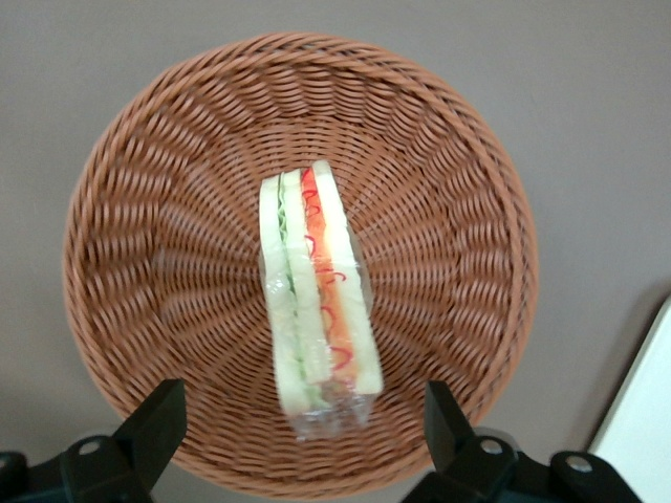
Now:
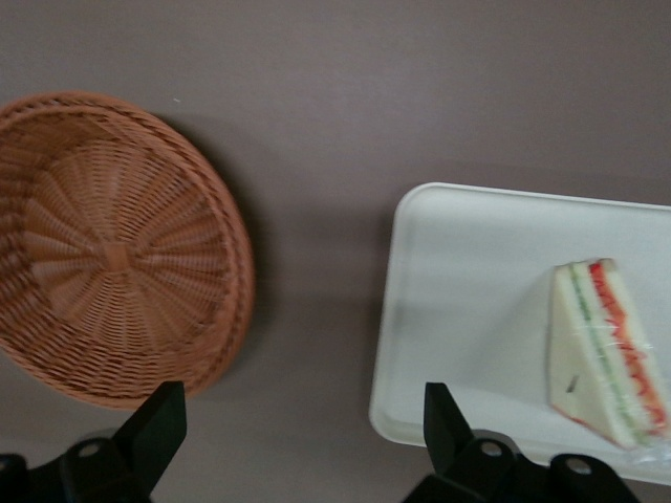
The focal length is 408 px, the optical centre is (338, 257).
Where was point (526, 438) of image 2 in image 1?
out of view
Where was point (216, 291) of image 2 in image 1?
[417, 351]
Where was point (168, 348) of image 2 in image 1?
hidden
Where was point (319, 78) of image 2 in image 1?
[624, 132]
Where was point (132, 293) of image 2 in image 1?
hidden
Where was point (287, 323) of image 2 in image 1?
hidden
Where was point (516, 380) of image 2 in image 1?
out of view
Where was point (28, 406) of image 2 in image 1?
[49, 449]
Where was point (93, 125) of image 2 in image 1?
[367, 98]
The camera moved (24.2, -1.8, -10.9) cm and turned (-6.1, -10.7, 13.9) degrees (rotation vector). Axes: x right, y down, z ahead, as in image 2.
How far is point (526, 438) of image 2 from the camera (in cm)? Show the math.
Same point in image 1: out of view, so can't triangulate
Estimated depth ~ 40.8 cm
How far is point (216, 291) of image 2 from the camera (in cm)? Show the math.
Same point in image 1: (417, 351)
Lens distortion: small
Without the rotation = (417, 351) rotated by (6.1, 10.7, -13.9) degrees = (514, 279)
Shift in x = 514 - 216 = 298 px
Pixels from centre = 514 - 338 = 176 px
Depth = (focal length * move right - pixels from centre * move ahead) / shift = (408 * 24.2 - 176 * (-10.9)) / 298 = (9873.6 - (-1918.4)) / 298 = 11792 / 298 = 39.6 cm
